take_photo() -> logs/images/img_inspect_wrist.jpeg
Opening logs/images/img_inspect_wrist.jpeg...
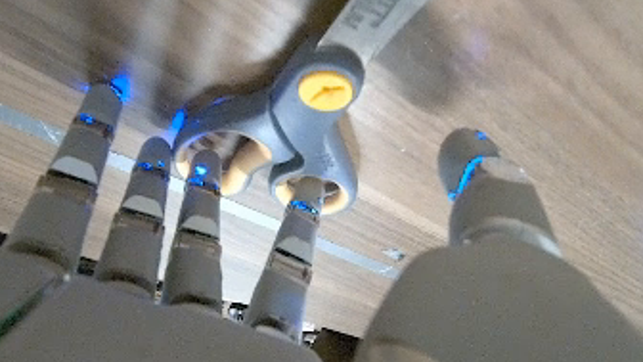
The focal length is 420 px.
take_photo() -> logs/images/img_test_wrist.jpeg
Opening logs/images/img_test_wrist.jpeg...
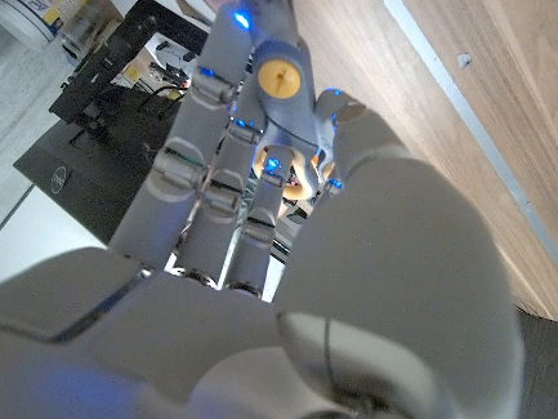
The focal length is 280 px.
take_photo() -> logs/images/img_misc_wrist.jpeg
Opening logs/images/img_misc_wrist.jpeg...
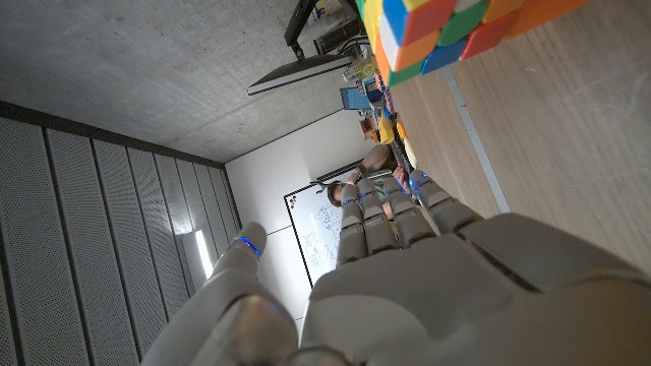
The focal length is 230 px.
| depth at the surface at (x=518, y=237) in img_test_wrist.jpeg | 23 inches |
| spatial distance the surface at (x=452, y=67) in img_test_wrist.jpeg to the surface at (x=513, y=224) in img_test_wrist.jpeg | 15 inches |
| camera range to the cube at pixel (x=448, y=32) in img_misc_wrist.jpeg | 4 inches |
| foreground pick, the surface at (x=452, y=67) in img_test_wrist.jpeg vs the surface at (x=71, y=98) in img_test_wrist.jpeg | the surface at (x=452, y=67) in img_test_wrist.jpeg |
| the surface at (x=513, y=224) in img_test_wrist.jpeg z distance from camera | 22 inches |
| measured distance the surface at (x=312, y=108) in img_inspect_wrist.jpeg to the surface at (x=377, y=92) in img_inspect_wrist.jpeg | 1 inch |
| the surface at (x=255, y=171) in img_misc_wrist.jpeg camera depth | 104 inches |
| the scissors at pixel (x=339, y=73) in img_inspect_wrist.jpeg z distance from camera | 4 inches |
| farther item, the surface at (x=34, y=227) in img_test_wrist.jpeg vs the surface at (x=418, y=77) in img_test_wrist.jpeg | the surface at (x=34, y=227) in img_test_wrist.jpeg |
